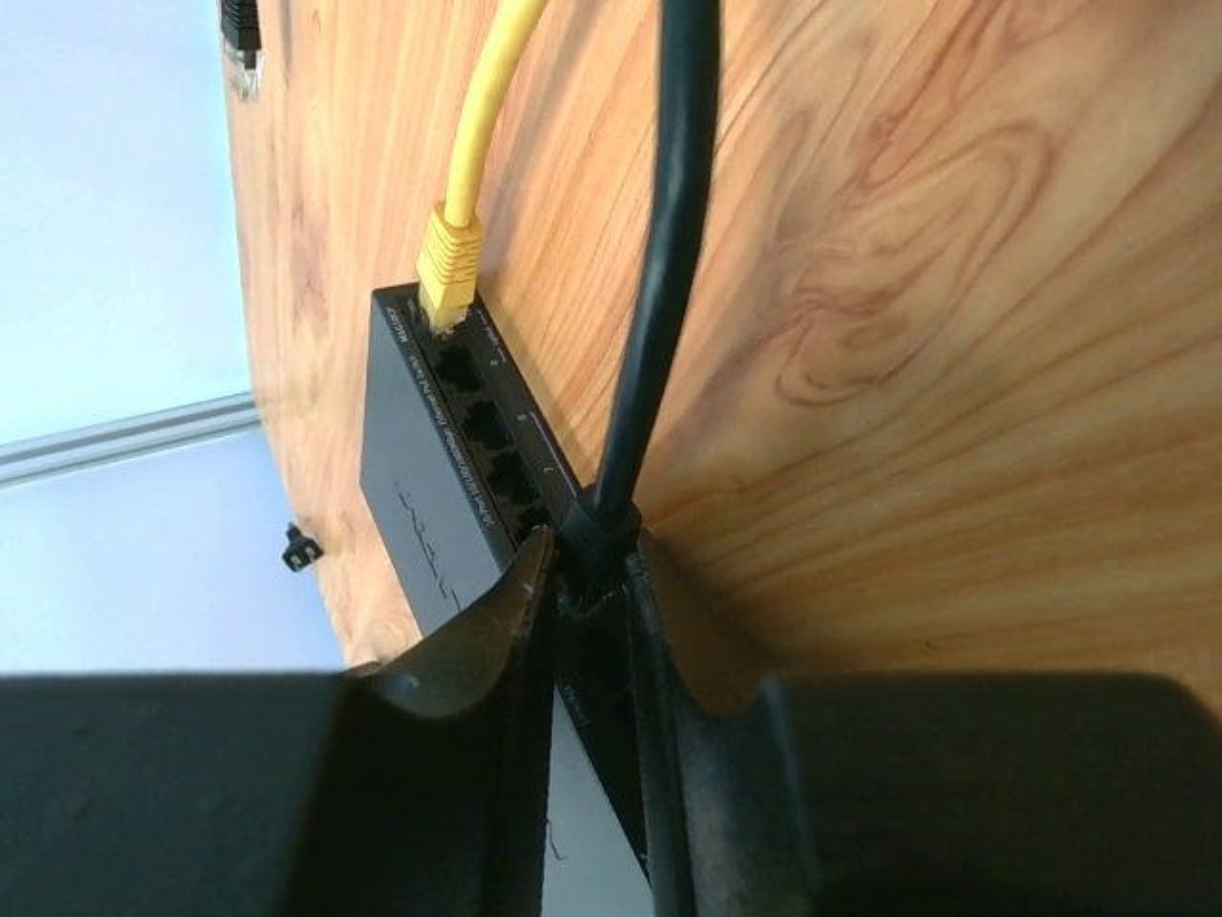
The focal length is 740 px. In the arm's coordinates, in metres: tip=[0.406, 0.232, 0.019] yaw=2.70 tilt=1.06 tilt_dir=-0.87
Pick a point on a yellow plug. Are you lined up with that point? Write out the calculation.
Yellow plug: pixel (449, 258)
Going straight down, the gripper lands at: (635, 542)
Error right in the picture ≈ -0.052 m
Error up in the picture ≈ 0.049 m
Picture right, in the arm's axes = (cos(yaw), sin(yaw)) = (cos(2.70), sin(2.70)) = (-0.904, 0.427)
Picture up, in the arm's axes = (-sin(yaw), cos(yaw)) = (-0.427, -0.904)
Move = error right × picture right + error up × picture up = -0.052 × (-0.904, 0.427) + 0.049 × (-0.427, -0.904) = (0.026, -0.067) m
Target = tip + move = (0.406, 0.232) + (0.026, -0.067) = (0.432, 0.165) m
Distance to move = √(0.026² + (-0.067)²) = 0.072 m
Lined up (within 0.02 m)? 0.072 ≥ 0.02, so no
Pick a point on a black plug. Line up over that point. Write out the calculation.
Black plug: pixel (596, 545)
Going straight down, the gripper lands at: (635, 542)
Error right in the picture ≈ 0.012 m, after correcting for the viewing angle (in raw pixels, the point is left of the landing spot)
Error up in the picture ≈ 0.012 m
Picture right, in the arm's axes = (cos(yaw), sin(yaw)) = (cos(2.70), sin(2.70)) = (-0.904, 0.427)
Picture up, in the arm's axes = (-sin(yaw), cos(yaw)) = (-0.427, -0.904)
Move = error right × picture right + error up × picture up = 0.012 × (-0.904, 0.427) + 0.012 × (-0.427, -0.904) = (-0.016, -0.006) m
Target = tip + move = (0.406, 0.232) + (-0.016, -0.006) = (0.390, 0.226) m
Distance to move = √((-0.016)² + (-0.006)²) = 0.017 m
Already lined up (within 0.02 m)? 0.017 < 0.02, so yes
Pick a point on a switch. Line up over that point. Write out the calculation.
Switch: pixel (424, 488)
Going straight down, the gripper lands at: (635, 542)
Error right in the picture ≈ -0.059 m
Error up in the picture ≈ -0.009 m, after correcting for the viewing angle (in raw pixels, the point is above the landing spot)
Picture right, in the arm's axes = (cos(yaw), sin(yaw)) = (cos(2.70), sin(2.70)) = (-0.904, 0.427)
Picture up, in the arm's axes = (-sin(yaw), cos(yaw)) = (-0.427, -0.904)
Move = error right × picture right + error up × picture up = -0.059 × (-0.904, 0.427) + (-0.009) × (-0.427, -0.904) = (0.057, -0.017) m
Target = tip + move = (0.406, 0.232) + (0.057, -0.017) = (0.463, 0.215) m
Distance to move = √(0.057² + (-0.017)²) = 0.059 m
Already lined up (within 0.02 m)? 0.059 ≥ 0.02, so no
